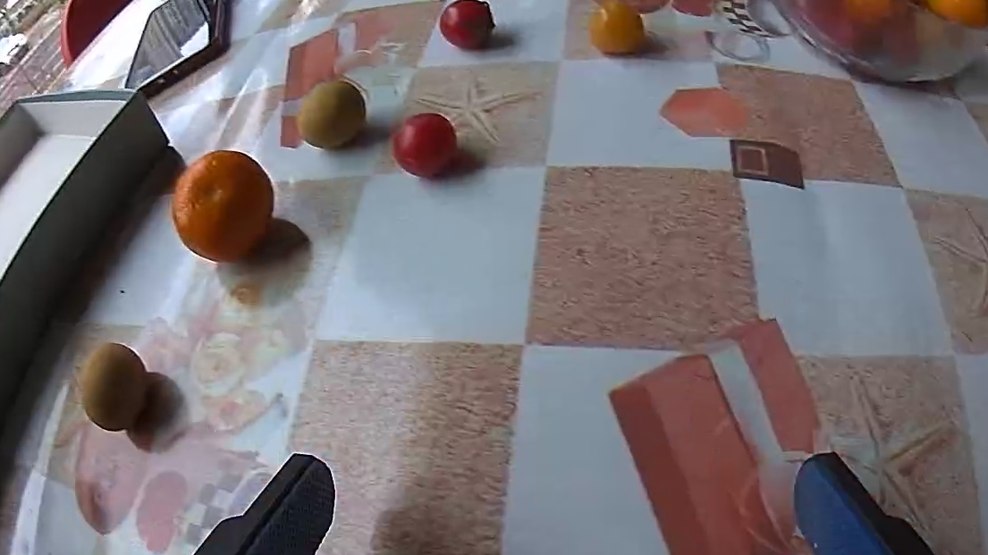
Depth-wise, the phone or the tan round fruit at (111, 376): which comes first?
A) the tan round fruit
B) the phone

A)

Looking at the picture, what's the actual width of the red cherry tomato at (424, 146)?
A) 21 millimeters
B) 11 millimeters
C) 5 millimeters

A)

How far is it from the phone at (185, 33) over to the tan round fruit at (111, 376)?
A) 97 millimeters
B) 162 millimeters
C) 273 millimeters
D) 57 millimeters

C)

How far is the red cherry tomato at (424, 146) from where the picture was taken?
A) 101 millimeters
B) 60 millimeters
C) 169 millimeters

C)

